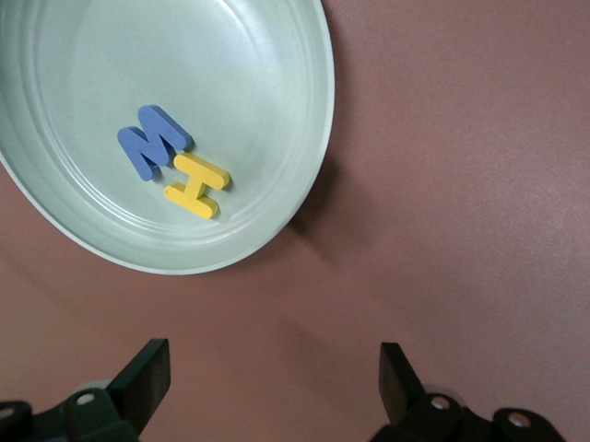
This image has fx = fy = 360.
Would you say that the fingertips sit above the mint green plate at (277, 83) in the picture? No.
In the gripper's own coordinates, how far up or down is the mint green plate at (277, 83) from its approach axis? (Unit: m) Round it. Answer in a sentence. The TCP, moving up or down in gripper coordinates to center on the mint green plate at (277, 83), needs to go 0.13 meters up.
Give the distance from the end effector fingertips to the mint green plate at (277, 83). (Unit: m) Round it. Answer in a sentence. The gap from the gripper tips to the mint green plate at (277, 83) is around 0.14 meters.
